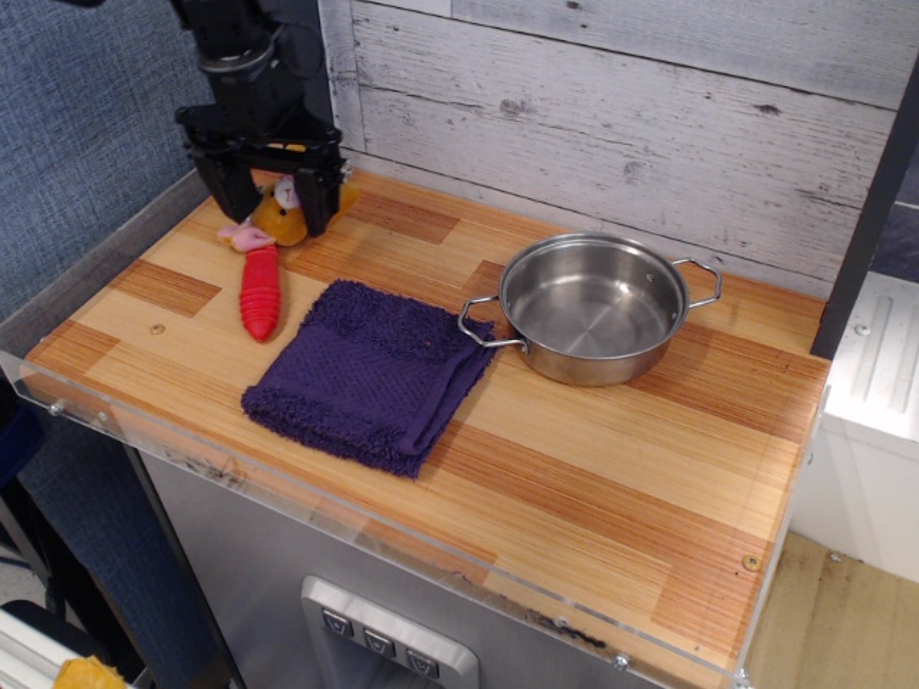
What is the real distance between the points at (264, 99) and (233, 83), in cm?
1.8
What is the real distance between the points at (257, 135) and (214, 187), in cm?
5.6
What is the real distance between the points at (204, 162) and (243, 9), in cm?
10.5
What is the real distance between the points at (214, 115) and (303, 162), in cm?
5.9
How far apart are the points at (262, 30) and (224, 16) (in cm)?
3.0
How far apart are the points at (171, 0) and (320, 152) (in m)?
0.104
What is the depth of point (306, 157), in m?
0.475
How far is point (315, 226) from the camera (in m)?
0.503
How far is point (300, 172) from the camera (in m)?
0.473
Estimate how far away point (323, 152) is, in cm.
47.5
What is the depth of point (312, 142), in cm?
46.3
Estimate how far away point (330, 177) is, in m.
0.481
